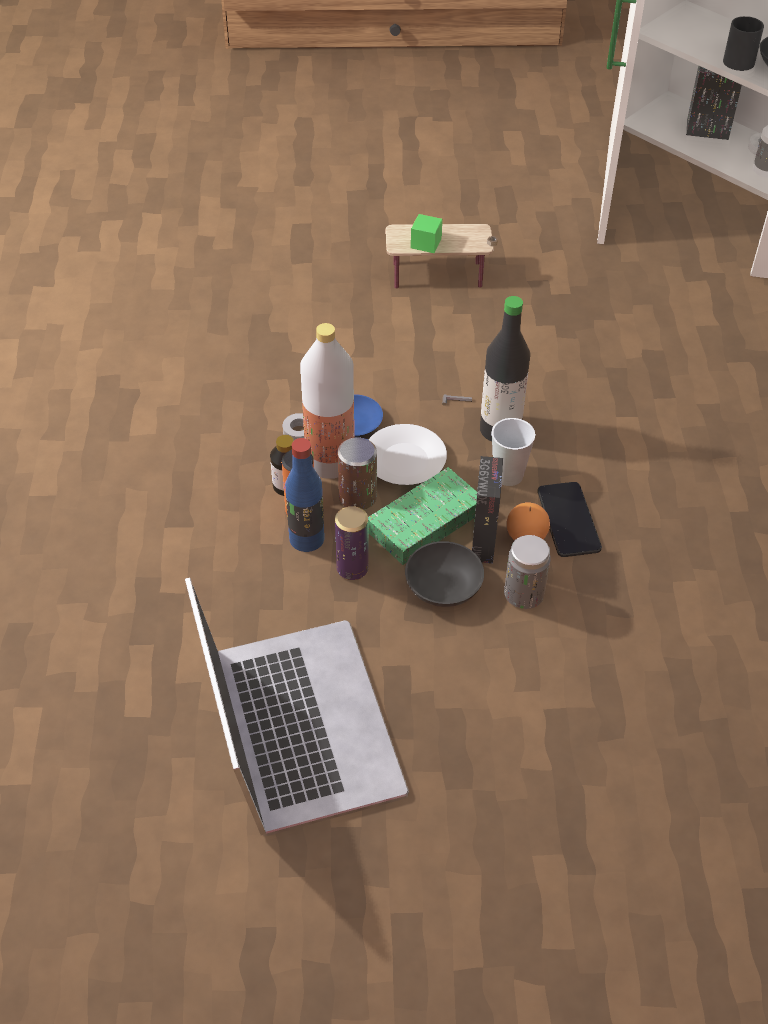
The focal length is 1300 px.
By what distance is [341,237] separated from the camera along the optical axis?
2.744 metres

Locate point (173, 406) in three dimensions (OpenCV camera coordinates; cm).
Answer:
(-39.2, -19.6, 241.3)

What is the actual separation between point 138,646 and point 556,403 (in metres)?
0.902

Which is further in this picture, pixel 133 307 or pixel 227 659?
pixel 133 307

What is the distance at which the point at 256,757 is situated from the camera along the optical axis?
1.919 meters

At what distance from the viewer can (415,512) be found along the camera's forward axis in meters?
2.199

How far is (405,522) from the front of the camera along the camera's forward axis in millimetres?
2185

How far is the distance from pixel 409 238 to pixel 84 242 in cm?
69.4

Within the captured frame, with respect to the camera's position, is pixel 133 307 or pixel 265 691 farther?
pixel 133 307

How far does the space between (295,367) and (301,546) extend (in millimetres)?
453

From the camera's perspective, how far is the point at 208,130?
299.9 centimetres

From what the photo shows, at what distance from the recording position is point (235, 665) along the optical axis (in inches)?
79.72

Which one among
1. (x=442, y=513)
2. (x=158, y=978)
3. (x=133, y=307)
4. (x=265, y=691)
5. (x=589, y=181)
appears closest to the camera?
(x=158, y=978)

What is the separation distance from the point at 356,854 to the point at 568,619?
0.532 metres

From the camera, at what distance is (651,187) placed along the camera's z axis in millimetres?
2867

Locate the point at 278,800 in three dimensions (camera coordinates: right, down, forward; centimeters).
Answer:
(-15.3, 41.7, 187.4)

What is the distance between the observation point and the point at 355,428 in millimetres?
2374
